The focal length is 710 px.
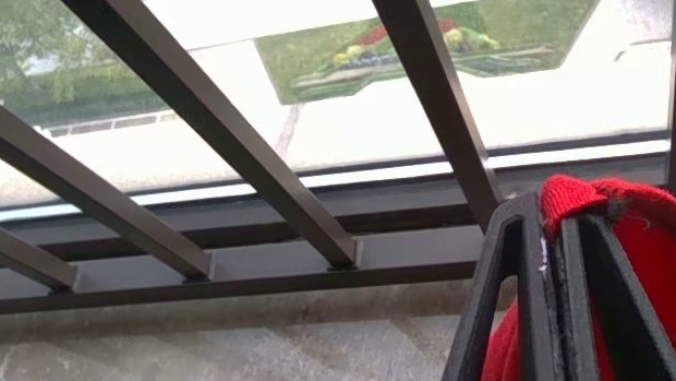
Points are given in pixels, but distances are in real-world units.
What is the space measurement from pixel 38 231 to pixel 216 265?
0.706ft

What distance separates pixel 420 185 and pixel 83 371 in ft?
1.296

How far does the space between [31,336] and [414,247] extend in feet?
1.493

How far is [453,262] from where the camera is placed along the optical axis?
22.16 inches

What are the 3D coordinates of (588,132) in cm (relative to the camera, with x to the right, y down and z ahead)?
(20.6, -4.9, 56.0)

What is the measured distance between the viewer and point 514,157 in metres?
0.596

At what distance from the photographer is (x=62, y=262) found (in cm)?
73.4

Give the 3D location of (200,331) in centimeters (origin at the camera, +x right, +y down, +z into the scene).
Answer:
(-12.7, 13.6, 71.1)

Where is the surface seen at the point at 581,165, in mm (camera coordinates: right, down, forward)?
(202, -22, 565)

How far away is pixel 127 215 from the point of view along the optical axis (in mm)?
589

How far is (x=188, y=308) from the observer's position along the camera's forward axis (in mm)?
727

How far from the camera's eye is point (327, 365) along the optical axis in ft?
2.074

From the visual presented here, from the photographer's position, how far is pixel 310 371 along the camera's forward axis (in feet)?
2.095

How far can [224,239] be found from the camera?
2.281ft

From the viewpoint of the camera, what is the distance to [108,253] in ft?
2.428
